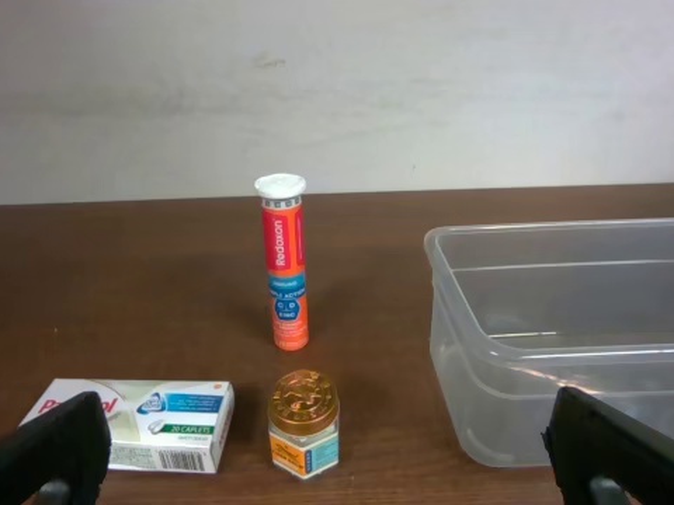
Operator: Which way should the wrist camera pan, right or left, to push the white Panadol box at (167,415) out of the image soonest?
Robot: Right
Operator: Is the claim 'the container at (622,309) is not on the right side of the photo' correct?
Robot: No
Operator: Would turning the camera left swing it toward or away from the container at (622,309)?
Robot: Away from
